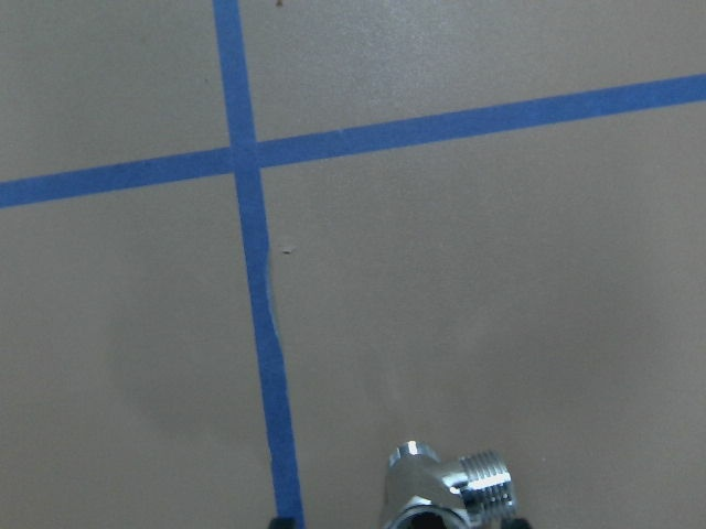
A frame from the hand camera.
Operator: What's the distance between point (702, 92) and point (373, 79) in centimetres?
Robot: Straight-line distance, point (702, 92) to point (373, 79): 12.4 centimetres.
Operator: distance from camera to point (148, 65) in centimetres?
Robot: From where the picture was taken, point (148, 65) is about 19.8 centimetres away.
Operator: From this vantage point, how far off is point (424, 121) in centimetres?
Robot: Along the camera's viewing axis, point (424, 121) is 19.4 centimetres out.
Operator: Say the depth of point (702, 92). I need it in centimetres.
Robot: The distance from the camera to point (702, 92) is 19.0 centimetres.
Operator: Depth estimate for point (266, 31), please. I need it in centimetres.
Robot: The distance from the camera to point (266, 31) is 19.6 centimetres.
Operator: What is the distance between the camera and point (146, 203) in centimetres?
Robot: The camera sees point (146, 203) at a depth of 19.6 centimetres.
